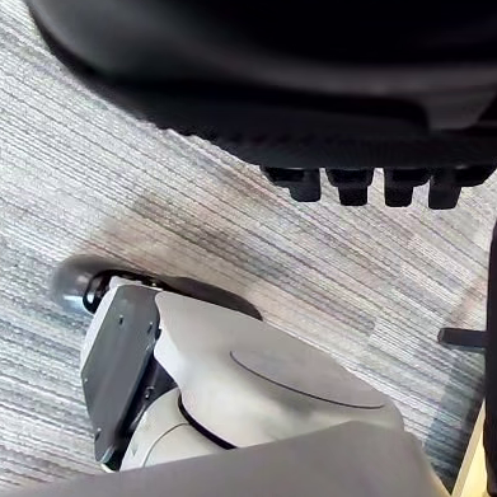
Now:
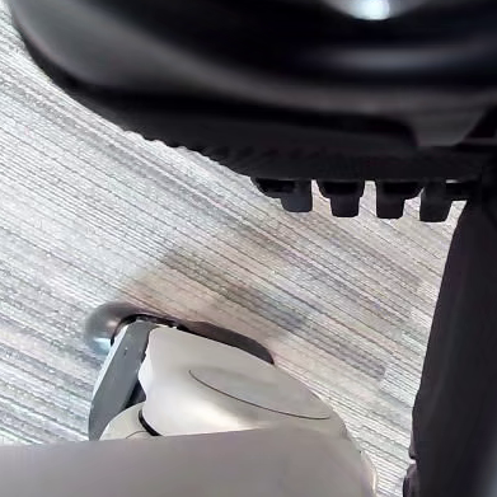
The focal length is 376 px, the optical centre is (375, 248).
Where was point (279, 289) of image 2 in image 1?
[264, 242]
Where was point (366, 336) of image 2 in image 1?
[356, 291]
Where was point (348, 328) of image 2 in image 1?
[338, 283]
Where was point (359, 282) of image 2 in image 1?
[349, 235]
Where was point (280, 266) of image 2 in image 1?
[265, 216]
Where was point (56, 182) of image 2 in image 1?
[0, 113]
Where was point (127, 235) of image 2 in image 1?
[90, 179]
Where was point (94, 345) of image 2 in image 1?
[64, 303]
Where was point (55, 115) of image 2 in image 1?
out of view
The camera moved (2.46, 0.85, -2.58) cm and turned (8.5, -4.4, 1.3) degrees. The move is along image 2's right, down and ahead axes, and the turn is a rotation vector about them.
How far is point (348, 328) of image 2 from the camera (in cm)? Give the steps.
Match in image 1: (338, 283)
Lens distortion: small
Corrected for the turn = (338, 283) rotated by (-8.5, 4.4, -1.3) degrees = (368, 341)
Disparity in x = 368 - 348 = 20 px
Pixels from centre = 368 - 375 = -7 px
Depth = (focal length · move right - pixels from centre · move ahead) / disparity = (376 · 2.46 - (-7) · (-2.58)) / 20 = (924.96 - 18.06) / 20 = 906.9 / 20 = 45.3 cm
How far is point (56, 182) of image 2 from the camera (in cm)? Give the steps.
Match in image 1: (0, 113)
Lens distortion: too large to triangulate
Estimated depth ≈ 38.0 cm
